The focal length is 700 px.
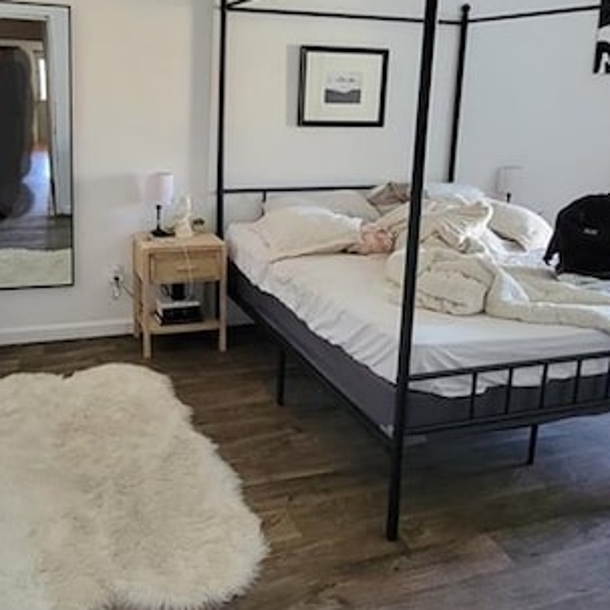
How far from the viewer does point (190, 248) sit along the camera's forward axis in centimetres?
379

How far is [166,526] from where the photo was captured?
8.16 ft

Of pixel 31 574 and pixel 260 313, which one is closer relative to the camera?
pixel 31 574

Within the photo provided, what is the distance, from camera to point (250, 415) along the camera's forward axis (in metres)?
3.36

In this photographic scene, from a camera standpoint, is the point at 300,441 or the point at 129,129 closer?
the point at 300,441

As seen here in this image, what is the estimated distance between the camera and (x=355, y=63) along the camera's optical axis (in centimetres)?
423

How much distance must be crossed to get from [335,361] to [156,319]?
1.48 m

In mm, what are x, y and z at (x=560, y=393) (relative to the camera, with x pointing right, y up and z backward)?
(931, -311, -2706)

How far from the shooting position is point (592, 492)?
296 cm

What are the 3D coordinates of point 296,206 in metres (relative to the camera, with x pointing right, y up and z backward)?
(-0.06, 0.59, -4.07)

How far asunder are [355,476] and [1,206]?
2372 millimetres

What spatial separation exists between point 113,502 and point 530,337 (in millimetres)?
1612

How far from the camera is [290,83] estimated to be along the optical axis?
13.6 ft

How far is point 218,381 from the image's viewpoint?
12.1 ft

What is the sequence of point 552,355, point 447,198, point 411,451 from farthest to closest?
1. point 447,198
2. point 411,451
3. point 552,355

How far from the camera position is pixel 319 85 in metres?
4.18

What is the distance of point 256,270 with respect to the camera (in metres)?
3.66

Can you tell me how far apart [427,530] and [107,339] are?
2.27 meters

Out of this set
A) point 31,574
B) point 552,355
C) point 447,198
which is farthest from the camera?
point 447,198

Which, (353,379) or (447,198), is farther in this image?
(447,198)

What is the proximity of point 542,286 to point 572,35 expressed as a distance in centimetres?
268

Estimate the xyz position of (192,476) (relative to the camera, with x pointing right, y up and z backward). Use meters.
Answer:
(-0.45, -0.66, -2.79)

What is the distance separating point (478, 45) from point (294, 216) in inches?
74.1
